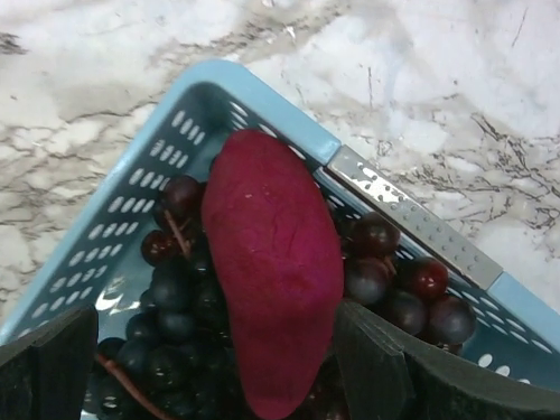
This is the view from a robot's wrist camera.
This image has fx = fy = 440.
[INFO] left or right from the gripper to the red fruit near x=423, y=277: right
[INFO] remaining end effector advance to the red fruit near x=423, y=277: 0.031 m
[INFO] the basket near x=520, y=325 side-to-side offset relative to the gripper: 0.124 m right
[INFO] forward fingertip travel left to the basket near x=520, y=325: 0.009 m
